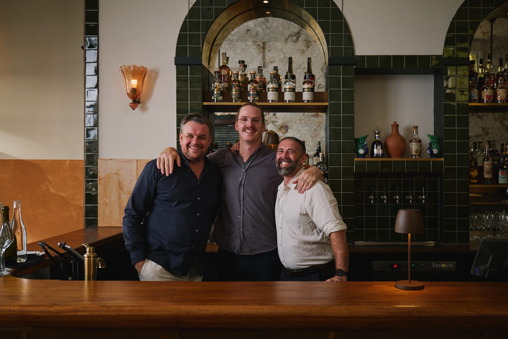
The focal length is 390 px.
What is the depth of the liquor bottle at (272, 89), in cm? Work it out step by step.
Edge pixels: (272, 71), (272, 102)
Real span: about 28.6 cm
Span in pixels = 102 - 71 = 31 px
Depth = focal length * real span / span in pixels = 390 * 28.6 / 31 = 359.8 cm
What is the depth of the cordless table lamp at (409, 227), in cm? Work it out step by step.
Edge pixels: (409, 209), (409, 289)
Real span: about 32.4 cm
Span in pixels = 289 - 209 = 80 px
Depth = focal length * real span / span in pixels = 390 * 32.4 / 80 = 157.9 cm
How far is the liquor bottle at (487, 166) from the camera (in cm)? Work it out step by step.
Edge pixels: (487, 144), (487, 184)
Real span: about 37.6 cm
Span in pixels = 184 - 144 = 40 px
Depth = focal length * real span / span in pixels = 390 * 37.6 / 40 = 366.6 cm
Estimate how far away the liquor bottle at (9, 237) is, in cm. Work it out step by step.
Edge pixels: (8, 206), (8, 266)
Real span: about 30.9 cm
Span in pixels = 266 - 206 = 60 px
Depth = focal length * real span / span in pixels = 390 * 30.9 / 60 = 200.8 cm
